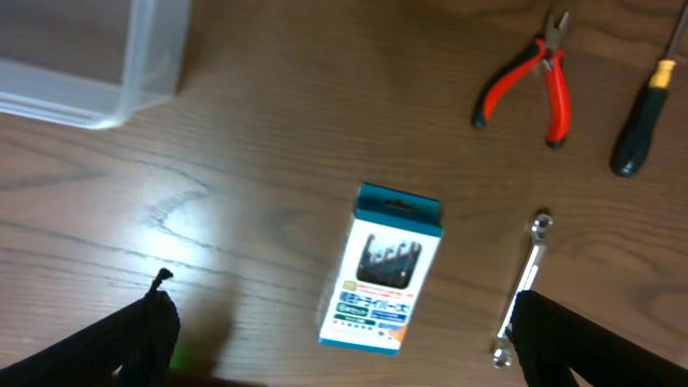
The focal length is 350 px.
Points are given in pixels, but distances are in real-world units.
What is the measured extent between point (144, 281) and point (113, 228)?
0.171ft

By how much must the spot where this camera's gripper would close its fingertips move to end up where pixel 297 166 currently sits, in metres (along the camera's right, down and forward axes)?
(-0.035, -0.056, 0.191)

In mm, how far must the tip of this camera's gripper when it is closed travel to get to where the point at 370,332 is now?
236

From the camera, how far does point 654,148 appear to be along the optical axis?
0.318 metres

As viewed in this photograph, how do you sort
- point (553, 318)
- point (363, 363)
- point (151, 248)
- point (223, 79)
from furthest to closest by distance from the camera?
point (363, 363) → point (151, 248) → point (223, 79) → point (553, 318)

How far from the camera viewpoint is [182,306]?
30.9 cm

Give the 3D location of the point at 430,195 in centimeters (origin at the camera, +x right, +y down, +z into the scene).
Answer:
(7.9, 0.3, 30.6)

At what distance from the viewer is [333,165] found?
0.289 metres

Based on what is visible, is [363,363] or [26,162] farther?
[363,363]

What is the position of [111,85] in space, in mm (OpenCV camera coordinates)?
(-169, -78, 255)

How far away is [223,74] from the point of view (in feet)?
0.857

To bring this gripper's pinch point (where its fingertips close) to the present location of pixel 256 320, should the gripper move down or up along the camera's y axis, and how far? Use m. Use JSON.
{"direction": "down", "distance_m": 0.084}

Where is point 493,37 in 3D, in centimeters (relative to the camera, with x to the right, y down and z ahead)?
(12.2, -12.3, 27.6)

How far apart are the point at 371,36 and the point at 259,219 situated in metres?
0.172

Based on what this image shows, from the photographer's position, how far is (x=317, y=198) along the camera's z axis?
0.295 meters

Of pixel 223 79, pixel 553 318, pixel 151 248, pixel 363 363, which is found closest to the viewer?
pixel 553 318

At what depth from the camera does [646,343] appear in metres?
0.381

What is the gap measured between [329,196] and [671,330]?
0.409 meters

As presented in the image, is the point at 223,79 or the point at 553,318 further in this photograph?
the point at 223,79

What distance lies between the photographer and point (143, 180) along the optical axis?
0.904ft

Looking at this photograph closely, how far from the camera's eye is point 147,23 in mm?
172

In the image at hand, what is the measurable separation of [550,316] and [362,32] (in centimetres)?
24.0

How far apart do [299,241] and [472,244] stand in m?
0.160

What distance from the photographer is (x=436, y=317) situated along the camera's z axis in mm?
342

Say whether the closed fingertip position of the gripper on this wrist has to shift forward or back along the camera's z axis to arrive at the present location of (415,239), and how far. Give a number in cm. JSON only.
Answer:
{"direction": "forward", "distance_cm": 19.6}

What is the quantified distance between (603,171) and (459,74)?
16.9cm

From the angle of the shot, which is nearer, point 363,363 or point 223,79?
point 223,79
